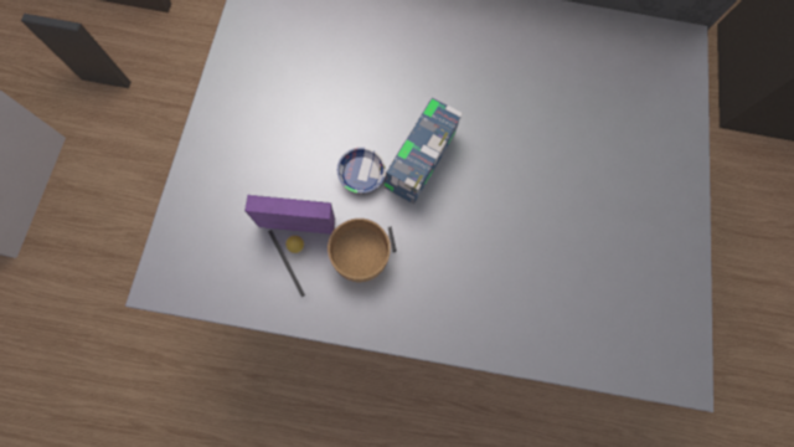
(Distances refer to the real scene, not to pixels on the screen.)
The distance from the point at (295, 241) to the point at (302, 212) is 102 mm.
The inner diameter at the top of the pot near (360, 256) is 132 mm.
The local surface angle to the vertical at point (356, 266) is 90°.
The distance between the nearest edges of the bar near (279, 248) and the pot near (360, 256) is 87 mm.
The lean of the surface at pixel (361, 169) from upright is 90°.
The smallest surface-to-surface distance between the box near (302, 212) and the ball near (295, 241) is 16 mm.
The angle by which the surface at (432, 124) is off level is 0°.
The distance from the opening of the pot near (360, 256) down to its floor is 60 mm.
